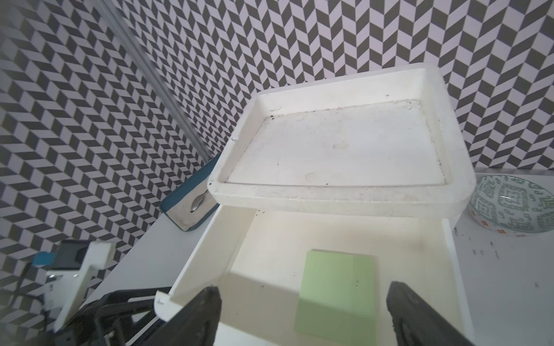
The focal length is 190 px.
Comparing the spot at pixel x=158, y=103 and the spot at pixel x=322, y=71, the smaller distance from the camera belongs to the spot at pixel x=322, y=71.
Subtracting the depth of the spot at pixel x=225, y=238 from that of the spot at pixel x=459, y=53 gives 86 millimeters.
From where the picture was taken, the spot at pixel x=112, y=106 is about 544 millimeters away.
